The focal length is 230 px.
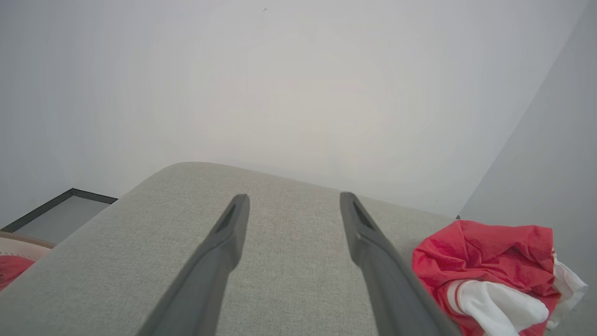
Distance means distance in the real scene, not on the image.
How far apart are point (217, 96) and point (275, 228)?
1.407ft

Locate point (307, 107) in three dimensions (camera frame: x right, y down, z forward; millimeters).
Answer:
(21, -143, 614)

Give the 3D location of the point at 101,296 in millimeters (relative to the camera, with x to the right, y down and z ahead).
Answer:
(-202, 139, 220)

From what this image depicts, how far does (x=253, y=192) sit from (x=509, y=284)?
1.191 feet

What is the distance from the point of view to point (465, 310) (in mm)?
232

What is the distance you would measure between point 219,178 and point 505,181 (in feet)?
2.862

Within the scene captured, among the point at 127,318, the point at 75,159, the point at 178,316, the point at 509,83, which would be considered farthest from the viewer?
the point at 75,159

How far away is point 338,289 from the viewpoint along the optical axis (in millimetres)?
261

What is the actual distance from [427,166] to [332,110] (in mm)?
349

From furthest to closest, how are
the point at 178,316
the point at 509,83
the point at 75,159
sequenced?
the point at 75,159 > the point at 509,83 > the point at 178,316

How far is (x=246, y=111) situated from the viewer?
0.623 meters

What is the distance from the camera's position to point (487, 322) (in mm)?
216

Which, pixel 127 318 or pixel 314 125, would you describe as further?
pixel 314 125

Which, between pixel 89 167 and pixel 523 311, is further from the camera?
pixel 89 167

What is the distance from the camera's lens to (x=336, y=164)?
27.28 inches

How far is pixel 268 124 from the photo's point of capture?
0.637 metres

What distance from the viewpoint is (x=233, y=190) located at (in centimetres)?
41.0

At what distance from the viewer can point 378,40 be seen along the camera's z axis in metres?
0.538

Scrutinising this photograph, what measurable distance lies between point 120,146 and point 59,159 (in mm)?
269

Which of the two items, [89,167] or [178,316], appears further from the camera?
[89,167]

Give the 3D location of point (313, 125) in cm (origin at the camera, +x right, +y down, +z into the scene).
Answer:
(3.9, -9.9, 63.7)

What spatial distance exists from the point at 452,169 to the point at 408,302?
78.6cm

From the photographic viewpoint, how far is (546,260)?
22.7 centimetres
